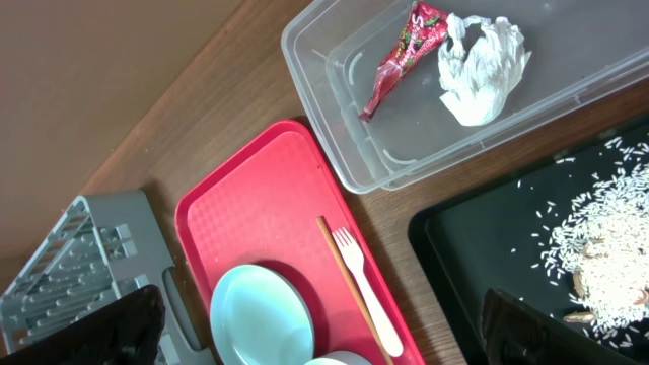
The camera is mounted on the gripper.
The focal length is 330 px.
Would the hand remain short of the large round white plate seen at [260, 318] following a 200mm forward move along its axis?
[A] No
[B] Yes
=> B
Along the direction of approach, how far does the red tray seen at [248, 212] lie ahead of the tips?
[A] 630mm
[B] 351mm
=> B
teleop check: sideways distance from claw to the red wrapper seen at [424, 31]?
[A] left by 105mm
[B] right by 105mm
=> B
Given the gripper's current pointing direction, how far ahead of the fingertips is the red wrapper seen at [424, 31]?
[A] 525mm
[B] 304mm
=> B
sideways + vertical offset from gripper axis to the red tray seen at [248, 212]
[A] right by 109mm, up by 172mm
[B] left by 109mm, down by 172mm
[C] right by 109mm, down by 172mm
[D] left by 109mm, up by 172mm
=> B
